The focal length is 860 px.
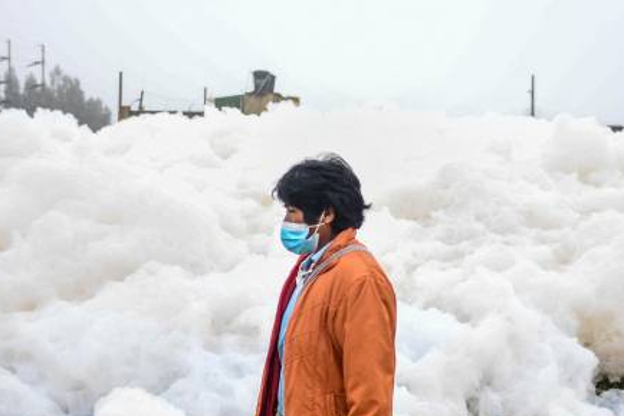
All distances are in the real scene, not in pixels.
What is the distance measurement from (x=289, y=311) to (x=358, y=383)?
0.45 metres

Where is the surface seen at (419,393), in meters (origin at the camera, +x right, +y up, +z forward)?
(0.76, -1.31, 5.92)

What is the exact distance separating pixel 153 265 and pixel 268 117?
14.2 ft

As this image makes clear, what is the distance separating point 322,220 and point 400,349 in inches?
143

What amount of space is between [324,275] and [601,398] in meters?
4.16

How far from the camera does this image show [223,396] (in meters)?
5.81

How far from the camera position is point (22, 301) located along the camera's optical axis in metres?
6.90

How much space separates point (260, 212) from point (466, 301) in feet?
9.34

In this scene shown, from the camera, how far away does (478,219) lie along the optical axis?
8540mm

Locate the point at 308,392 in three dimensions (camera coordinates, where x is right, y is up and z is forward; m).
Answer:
(-0.01, -0.61, 2.79)

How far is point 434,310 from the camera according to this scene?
7.00m

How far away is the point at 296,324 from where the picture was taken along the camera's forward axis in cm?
287

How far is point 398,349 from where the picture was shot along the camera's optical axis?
253 inches

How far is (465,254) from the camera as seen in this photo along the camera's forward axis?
8019 millimetres

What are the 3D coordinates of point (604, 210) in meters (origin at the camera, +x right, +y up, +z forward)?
(3.03, -0.03, 8.70)

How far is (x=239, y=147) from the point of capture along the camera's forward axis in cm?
1075

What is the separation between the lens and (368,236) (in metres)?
8.38

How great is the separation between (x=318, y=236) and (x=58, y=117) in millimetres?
8199
